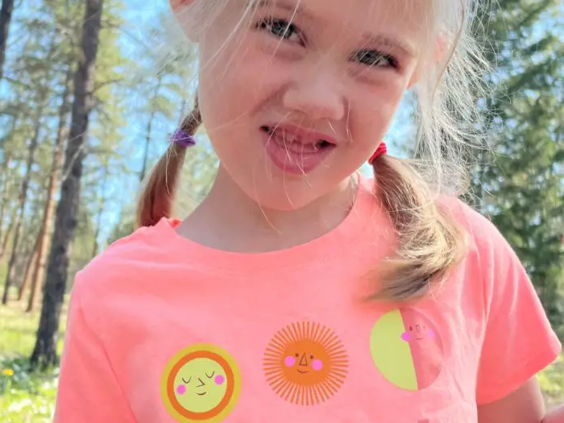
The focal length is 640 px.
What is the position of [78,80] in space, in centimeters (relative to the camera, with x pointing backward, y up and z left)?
(-663, 137, 213)

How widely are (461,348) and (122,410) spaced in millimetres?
506

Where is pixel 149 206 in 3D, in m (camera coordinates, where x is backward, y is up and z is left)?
(-1.30, 0.01, 0.27)

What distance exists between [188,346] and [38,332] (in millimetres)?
6496

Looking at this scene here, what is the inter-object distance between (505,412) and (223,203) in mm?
567

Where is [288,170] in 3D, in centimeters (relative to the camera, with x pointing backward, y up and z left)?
(-92, 6, -1)

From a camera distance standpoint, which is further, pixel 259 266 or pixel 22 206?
pixel 22 206

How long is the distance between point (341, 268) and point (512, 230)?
1154 cm

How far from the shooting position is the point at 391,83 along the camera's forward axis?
920 millimetres

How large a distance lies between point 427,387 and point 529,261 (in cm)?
1198

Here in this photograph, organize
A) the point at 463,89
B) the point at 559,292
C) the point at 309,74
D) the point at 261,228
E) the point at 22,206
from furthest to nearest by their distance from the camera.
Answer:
the point at 22,206 > the point at 559,292 > the point at 463,89 > the point at 261,228 > the point at 309,74

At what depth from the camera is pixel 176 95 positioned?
1.37 m

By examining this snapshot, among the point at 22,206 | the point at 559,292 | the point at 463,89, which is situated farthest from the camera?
the point at 22,206

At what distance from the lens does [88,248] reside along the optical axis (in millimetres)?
21154

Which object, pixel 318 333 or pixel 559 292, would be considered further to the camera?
pixel 559 292

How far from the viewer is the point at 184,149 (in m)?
1.33

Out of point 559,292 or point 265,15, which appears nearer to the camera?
point 265,15

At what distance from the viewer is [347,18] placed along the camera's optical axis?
846 mm

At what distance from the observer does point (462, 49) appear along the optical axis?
1259 mm

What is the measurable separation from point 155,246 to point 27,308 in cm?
1513

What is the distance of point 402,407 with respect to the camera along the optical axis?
0.90 m

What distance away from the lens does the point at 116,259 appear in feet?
3.38

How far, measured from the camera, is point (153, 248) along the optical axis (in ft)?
3.41
